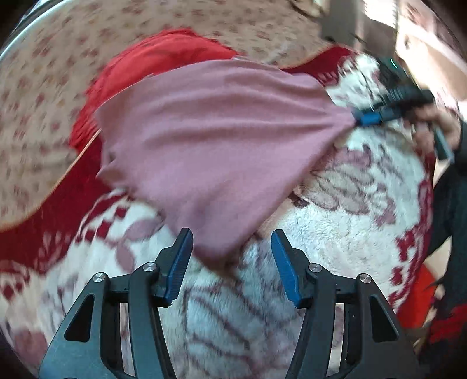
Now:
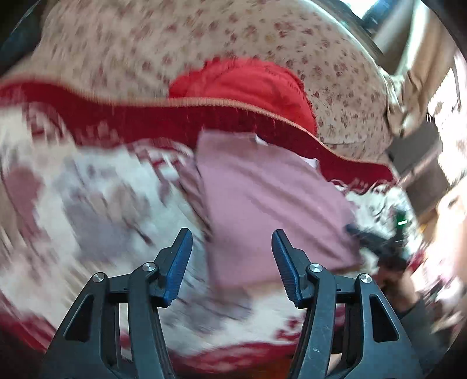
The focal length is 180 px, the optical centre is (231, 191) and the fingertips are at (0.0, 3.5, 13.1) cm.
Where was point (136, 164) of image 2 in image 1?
[86, 249]
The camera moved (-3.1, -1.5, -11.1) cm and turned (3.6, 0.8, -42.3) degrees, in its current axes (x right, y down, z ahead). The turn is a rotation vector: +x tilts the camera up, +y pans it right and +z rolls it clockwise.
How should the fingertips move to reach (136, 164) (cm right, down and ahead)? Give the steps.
Match in image 1: (86, 249)
Lens distortion: too large to triangulate
Estimated depth ≈ 27.1 cm
Right of the camera ≈ -15.9 cm
Down from the camera ≈ -4.5 cm
Offset = (right, down, depth) − fingertips = (-15.9, -4.5, 27.1) − (0.0, 3.5, 13.1) = (-15.9, -8.0, 14.0) cm
Between the fingers? no
